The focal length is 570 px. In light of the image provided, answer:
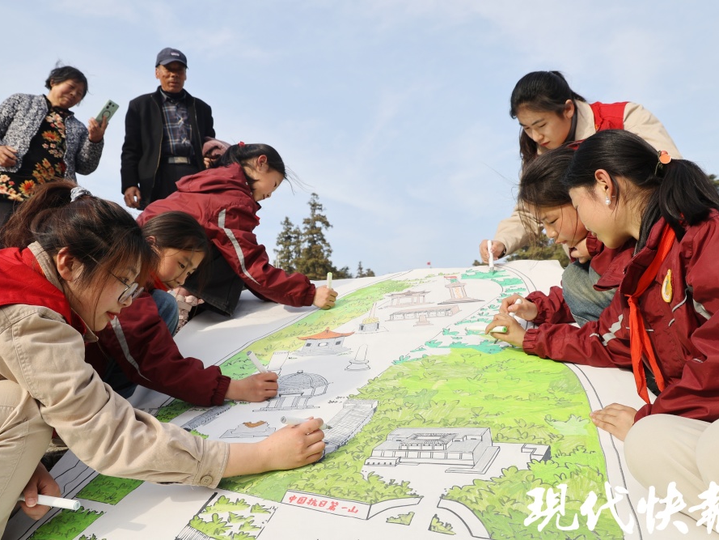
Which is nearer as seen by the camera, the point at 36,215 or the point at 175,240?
the point at 36,215

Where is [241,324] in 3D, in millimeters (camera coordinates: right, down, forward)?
(-648, 297, 3121)

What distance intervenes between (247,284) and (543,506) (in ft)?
7.43

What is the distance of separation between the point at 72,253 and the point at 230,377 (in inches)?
34.9

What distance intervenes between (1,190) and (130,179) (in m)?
0.95

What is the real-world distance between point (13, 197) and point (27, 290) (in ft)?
6.95

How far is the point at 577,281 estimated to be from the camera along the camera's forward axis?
2434 mm

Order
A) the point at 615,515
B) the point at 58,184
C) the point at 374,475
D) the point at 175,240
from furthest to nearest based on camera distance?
the point at 175,240 → the point at 58,184 → the point at 374,475 → the point at 615,515

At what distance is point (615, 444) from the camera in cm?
153

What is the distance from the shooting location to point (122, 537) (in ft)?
4.43

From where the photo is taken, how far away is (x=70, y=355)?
1.38 meters

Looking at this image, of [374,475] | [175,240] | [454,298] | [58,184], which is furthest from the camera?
[454,298]

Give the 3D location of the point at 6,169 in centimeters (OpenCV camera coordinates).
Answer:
(-200, -57, 319)

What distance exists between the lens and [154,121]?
3.96m

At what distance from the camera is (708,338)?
1364 mm

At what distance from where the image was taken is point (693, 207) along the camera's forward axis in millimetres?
1479

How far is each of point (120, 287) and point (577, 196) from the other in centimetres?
140

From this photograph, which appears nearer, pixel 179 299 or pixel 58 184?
pixel 58 184

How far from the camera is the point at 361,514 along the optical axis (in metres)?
1.32

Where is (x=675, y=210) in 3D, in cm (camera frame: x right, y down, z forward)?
(84, -16, 152)

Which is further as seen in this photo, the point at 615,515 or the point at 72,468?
the point at 72,468

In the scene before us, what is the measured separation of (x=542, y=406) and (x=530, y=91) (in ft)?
5.54

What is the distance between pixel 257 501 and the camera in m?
1.42
